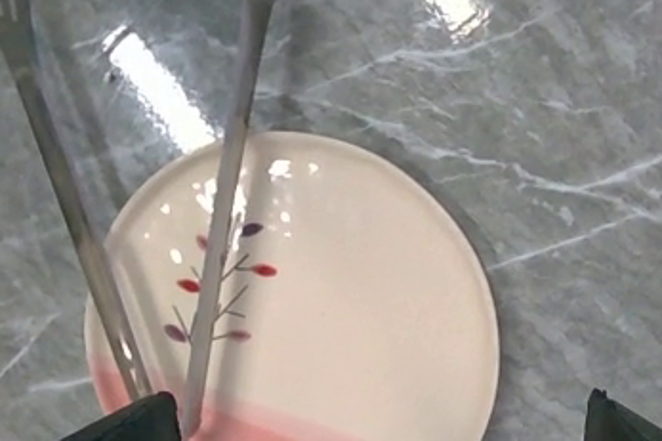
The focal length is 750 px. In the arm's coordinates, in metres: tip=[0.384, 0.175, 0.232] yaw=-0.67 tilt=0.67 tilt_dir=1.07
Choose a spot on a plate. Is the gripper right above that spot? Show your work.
Plate: pixel (353, 378)
Where the gripper would land: (457, 263)
Offset right in the image: about -0.051 m
Offset up in the image: about -0.058 m
Image right, in the arm's axes = (cos(yaw), sin(yaw)) = (cos(-0.67), sin(-0.67)) = (0.784, -0.621)
Image up, in the arm's axes = (-sin(yaw), cos(yaw)) = (0.621, 0.784)
Move = offset right * image right + offset up * image up = -0.051 * (0.784, -0.621) + (-0.058) * (0.621, 0.784) = (-0.076, -0.014) m
New position = tip + move = (0.384, 0.175) + (-0.076, -0.014) = (0.308, 0.161) m
Distance to move = sqrt((-0.076)^2 + (-0.014)^2) = 0.077 m
Lined up (within 0.02 m)? 0.077 >= 0.02, so no
